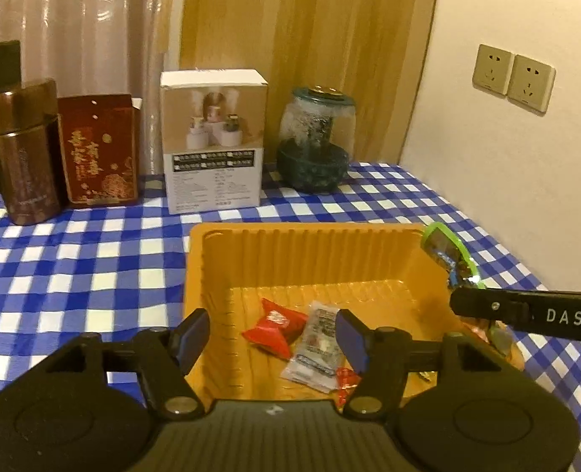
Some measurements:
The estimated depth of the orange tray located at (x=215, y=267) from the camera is 30 cm.
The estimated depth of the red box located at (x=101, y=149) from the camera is 35 cm.
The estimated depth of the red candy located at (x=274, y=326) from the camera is 26 cm.
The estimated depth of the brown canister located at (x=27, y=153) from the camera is 29 cm.
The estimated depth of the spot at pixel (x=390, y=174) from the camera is 66 cm.
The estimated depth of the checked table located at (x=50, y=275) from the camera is 28 cm.
